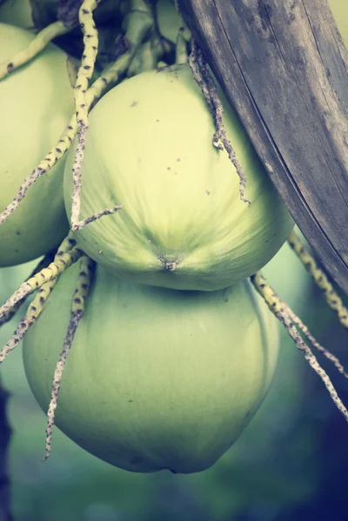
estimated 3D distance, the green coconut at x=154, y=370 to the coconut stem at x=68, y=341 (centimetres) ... 6.6
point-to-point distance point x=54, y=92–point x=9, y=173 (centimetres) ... 7.0
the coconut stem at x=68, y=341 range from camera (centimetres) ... 89.1
